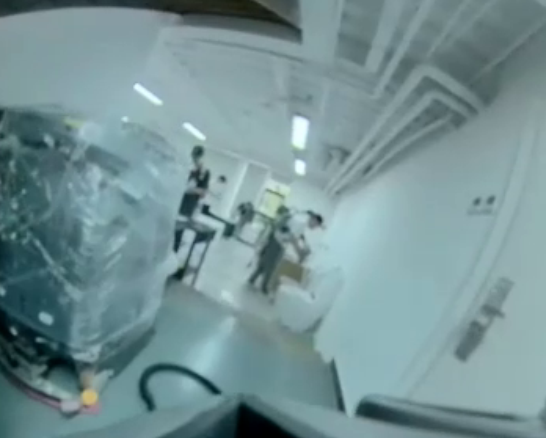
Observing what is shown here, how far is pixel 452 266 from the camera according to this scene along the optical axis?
1.084 meters

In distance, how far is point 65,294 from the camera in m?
0.533

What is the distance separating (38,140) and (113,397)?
102.5 centimetres

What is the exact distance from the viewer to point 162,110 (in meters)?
3.991

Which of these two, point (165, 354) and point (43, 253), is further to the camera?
point (165, 354)

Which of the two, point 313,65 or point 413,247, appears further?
point 313,65

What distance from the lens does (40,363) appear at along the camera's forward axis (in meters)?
0.533

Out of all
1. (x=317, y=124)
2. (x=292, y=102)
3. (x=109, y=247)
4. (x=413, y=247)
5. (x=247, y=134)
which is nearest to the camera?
(x=109, y=247)

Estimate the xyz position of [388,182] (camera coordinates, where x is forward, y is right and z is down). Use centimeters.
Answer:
(302.2, 146.5, -49.6)

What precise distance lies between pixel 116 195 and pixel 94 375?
73.6cm

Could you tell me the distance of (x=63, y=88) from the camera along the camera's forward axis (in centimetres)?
126.1

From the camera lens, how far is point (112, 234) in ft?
2.022

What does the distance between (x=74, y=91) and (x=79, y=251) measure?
63.79 inches

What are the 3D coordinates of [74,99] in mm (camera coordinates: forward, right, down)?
(1391, -1407, -995)

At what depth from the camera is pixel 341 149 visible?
14.294 feet

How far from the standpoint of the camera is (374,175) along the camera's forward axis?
4.030 m

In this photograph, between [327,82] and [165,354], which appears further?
[327,82]

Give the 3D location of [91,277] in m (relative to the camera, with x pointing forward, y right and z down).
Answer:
(0.573, -0.546, 0.152)

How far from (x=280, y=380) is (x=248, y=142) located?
425.0 cm

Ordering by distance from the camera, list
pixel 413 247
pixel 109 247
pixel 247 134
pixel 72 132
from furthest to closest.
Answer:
pixel 247 134, pixel 413 247, pixel 109 247, pixel 72 132

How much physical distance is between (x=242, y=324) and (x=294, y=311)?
1.091 m

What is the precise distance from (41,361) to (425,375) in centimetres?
162.2

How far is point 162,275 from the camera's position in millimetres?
1082
